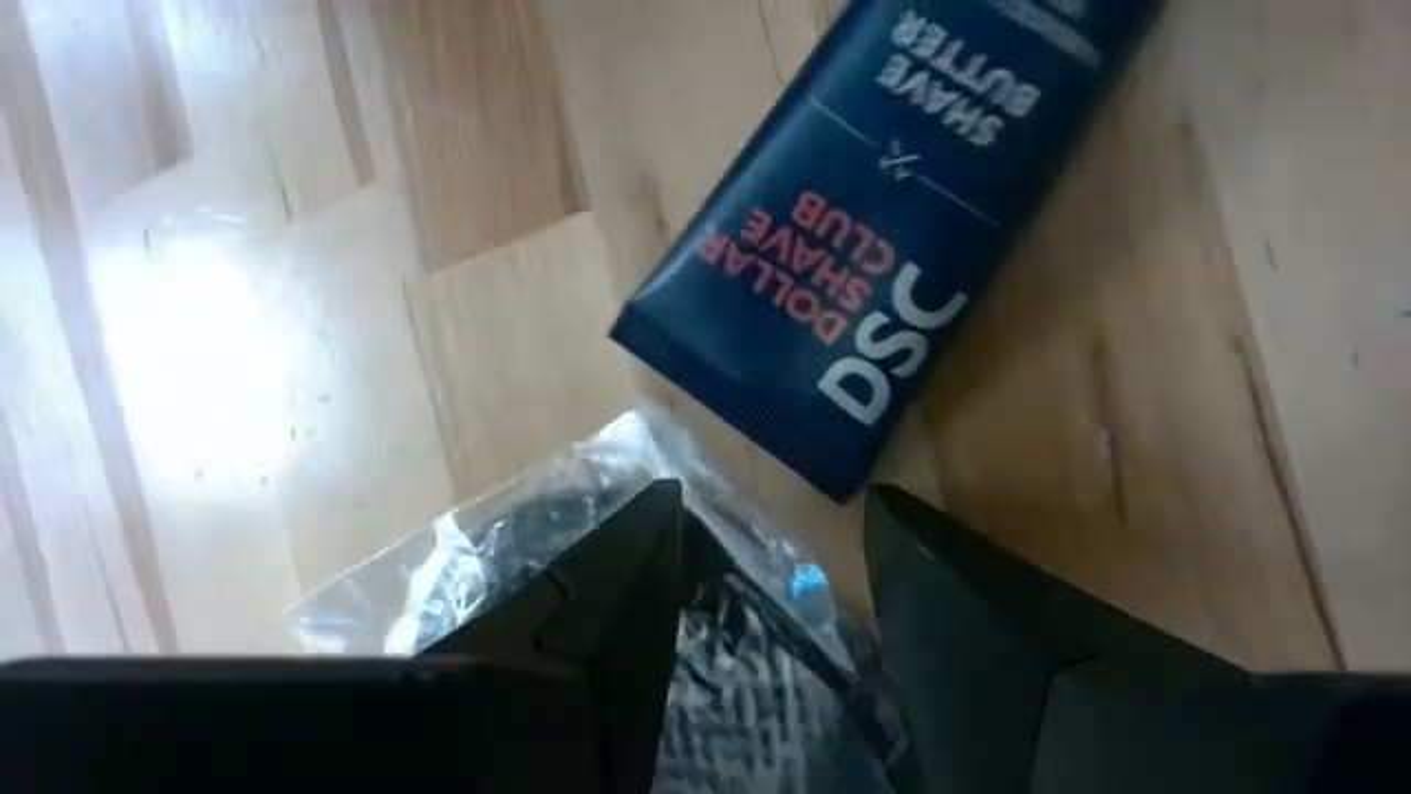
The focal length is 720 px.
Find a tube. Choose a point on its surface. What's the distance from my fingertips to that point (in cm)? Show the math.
Where the fingertips would meet: pixel (776, 528), depth ≈ 11.0 cm
Tube: pixel (905, 210), depth ≈ 9.3 cm
Forward = object depth − fingertip depth = 9.3 − 11.0 = -1.7 cm
Right of the fingertips ≈ 1.5 cm
Down from the fingertips ≈ -4.4 cm
Total distance = √(forward² + right² + down²) = √((-1.7)² + 1.5² + (-4.4)²) = 4.9 cm
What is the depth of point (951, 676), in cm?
7.6
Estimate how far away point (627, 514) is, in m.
0.091
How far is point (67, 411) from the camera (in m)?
0.181
